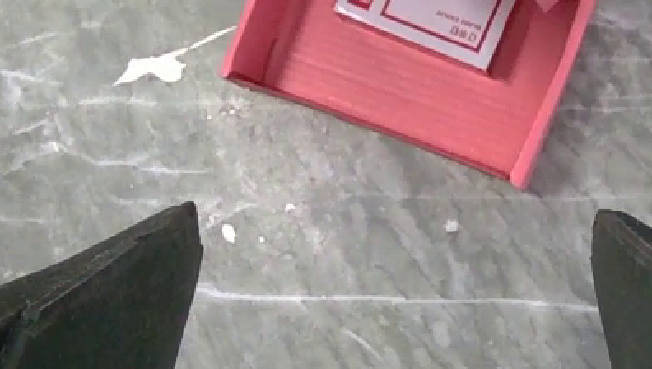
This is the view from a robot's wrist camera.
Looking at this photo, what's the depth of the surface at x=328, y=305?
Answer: 29.3 cm, roughly.
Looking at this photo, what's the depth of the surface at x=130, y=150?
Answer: 33.2 cm, roughly.
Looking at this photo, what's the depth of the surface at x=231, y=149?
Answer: 31.4 cm, roughly.
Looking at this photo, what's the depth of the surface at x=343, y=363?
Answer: 28.9 cm, roughly.
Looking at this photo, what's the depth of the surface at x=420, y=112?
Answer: 28.4 cm, roughly.
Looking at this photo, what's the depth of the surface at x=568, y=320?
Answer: 25.9 cm, roughly.
